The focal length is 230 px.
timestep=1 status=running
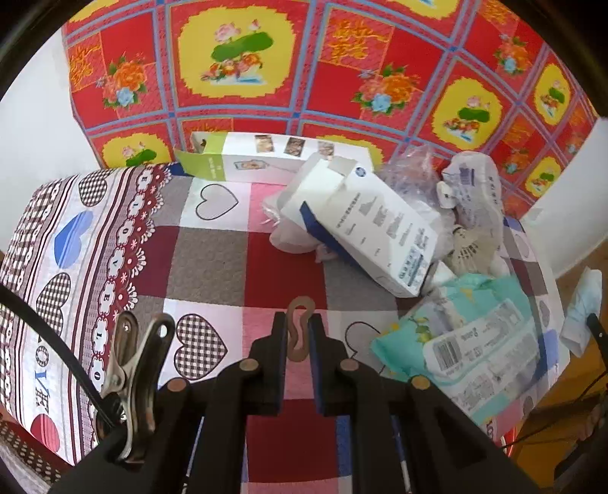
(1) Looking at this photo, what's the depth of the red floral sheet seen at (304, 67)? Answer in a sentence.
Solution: The depth of the red floral sheet seen at (304, 67) is 6.8in.
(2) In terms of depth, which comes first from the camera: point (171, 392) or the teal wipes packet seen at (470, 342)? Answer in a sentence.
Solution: Between point (171, 392) and the teal wipes packet seen at (470, 342), the one more in the foreground is point (171, 392).
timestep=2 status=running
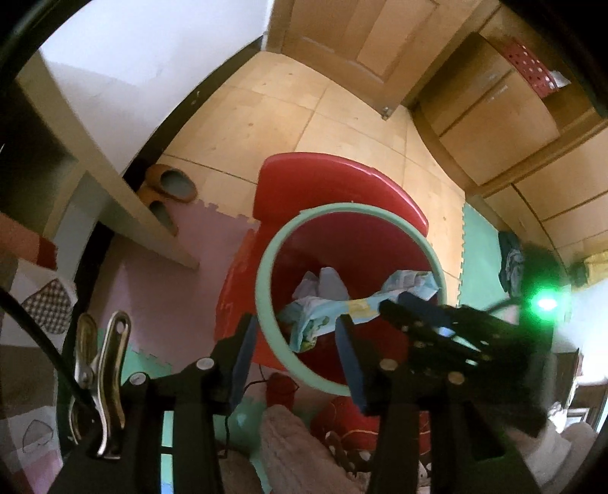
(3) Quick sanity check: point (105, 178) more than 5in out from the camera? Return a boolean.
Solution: True
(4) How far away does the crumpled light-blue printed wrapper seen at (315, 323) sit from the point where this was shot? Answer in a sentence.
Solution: The crumpled light-blue printed wrapper seen at (315, 323) has a depth from the camera of 9.3in.
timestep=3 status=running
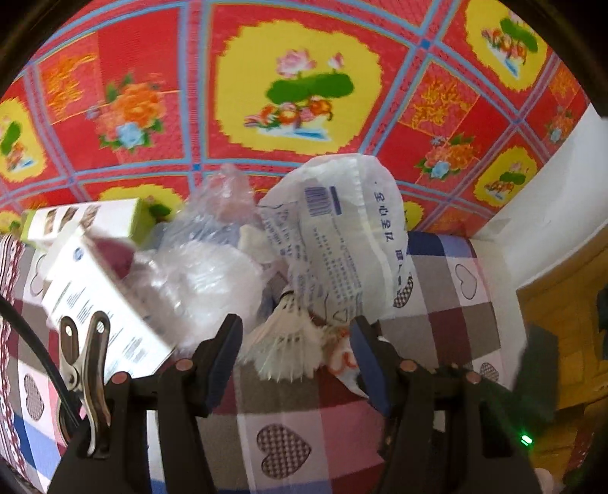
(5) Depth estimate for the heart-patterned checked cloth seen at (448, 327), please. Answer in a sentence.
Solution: The distance between the lens and the heart-patterned checked cloth seen at (448, 327) is 9.2in.
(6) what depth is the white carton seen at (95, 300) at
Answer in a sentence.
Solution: The distance between the lens and the white carton seen at (95, 300) is 4.8in.
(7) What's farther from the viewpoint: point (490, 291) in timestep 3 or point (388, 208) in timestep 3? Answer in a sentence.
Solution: Of point (490, 291) in timestep 3 and point (388, 208) in timestep 3, the one farther from the camera is point (490, 291) in timestep 3.
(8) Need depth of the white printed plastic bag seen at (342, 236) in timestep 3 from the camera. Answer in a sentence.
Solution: The white printed plastic bag seen at (342, 236) in timestep 3 lies at roughly 7.7in from the camera.
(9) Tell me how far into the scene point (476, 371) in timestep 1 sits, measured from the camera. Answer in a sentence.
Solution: By my estimate, point (476, 371) in timestep 1 is 5.4in from the camera.
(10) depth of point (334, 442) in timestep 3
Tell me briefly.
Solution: The scene depth at point (334, 442) in timestep 3 is 6.2in.
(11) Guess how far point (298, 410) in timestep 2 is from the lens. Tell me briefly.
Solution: Measured from the camera, point (298, 410) in timestep 2 is 25.3in away.
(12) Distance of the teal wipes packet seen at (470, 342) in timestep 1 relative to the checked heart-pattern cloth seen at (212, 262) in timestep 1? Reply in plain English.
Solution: Straight-line distance, the checked heart-pattern cloth seen at (212, 262) in timestep 1 to the teal wipes packet seen at (470, 342) in timestep 1: 9.8in.
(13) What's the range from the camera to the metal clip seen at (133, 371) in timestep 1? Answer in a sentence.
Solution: Measured from the camera, the metal clip seen at (133, 371) in timestep 1 is 2.3in away.
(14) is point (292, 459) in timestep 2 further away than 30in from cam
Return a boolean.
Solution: False
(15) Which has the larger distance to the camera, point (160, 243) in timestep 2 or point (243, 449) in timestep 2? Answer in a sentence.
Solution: Between point (160, 243) in timestep 2 and point (243, 449) in timestep 2, the one lying at greater depth is point (243, 449) in timestep 2.
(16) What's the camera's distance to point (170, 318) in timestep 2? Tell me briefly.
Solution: Point (170, 318) in timestep 2 appears at a camera distance of 24.8in.
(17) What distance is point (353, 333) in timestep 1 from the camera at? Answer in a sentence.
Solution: The camera sees point (353, 333) in timestep 1 at a depth of 7.7in.
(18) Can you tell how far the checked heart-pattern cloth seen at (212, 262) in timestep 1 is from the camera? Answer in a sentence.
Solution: By my estimate, the checked heart-pattern cloth seen at (212, 262) in timestep 1 is 8.2in from the camera.
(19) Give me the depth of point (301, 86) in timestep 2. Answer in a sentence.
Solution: In camera coordinates, point (301, 86) in timestep 2 has a depth of 37.3in.
